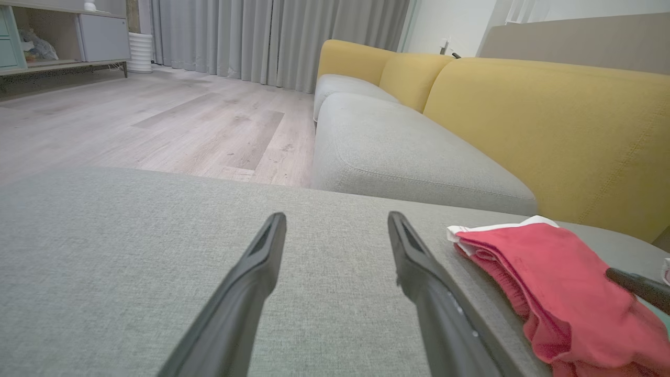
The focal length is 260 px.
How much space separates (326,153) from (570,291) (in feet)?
1.894

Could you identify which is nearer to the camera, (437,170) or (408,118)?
(437,170)

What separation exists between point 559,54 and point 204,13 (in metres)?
3.412

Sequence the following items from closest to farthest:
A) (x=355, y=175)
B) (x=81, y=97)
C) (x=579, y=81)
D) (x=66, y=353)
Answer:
(x=66, y=353) → (x=355, y=175) → (x=579, y=81) → (x=81, y=97)

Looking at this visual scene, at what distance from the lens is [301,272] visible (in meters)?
0.209

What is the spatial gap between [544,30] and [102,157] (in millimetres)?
1993

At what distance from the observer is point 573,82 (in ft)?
2.171

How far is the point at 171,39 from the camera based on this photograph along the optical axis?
2.946m

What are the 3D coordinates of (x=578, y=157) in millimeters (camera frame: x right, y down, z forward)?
(599, -104, 608)

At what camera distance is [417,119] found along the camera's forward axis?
1134mm

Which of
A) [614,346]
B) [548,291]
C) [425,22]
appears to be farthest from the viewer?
[425,22]

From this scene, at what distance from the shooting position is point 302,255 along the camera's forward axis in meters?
0.227

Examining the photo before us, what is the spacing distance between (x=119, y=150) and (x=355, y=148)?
109.0 cm

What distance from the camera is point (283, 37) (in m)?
3.048

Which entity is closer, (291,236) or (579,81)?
(291,236)

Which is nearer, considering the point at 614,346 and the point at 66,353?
the point at 66,353

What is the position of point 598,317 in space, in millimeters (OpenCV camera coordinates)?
(189, 85, 173)

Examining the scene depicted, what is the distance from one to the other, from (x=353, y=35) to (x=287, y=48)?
821 millimetres

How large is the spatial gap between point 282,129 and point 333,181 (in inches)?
51.97

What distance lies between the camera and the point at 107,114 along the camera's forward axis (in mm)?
1411

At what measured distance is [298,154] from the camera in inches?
56.63

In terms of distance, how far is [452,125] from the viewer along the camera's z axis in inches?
46.52

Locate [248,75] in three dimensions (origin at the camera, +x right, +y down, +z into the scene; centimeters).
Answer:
(-109.2, -157.0, 321.5)
